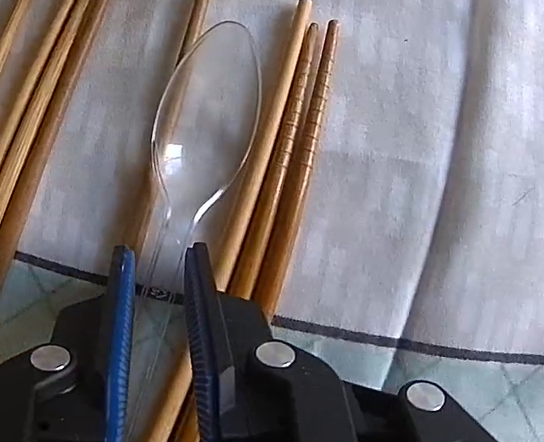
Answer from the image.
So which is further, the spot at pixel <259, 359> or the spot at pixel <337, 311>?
The spot at pixel <337, 311>.
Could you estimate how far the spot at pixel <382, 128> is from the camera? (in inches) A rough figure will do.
5 inches.
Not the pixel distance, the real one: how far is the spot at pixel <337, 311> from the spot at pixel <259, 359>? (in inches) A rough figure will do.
2 inches.
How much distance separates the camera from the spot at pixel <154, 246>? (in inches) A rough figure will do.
5 inches.
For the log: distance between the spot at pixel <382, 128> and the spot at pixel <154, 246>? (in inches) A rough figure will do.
3 inches.
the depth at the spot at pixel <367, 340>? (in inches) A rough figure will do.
5 inches.
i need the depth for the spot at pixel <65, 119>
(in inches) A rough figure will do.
6 inches.
